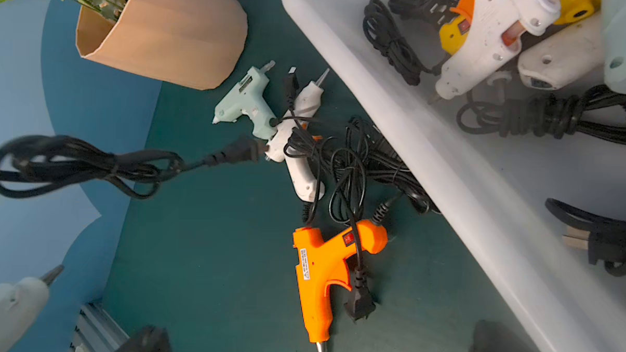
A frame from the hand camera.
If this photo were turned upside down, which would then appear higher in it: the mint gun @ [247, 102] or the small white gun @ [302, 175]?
the small white gun

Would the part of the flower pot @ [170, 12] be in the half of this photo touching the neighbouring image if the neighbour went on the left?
yes

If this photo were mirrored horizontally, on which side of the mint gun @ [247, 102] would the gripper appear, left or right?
left

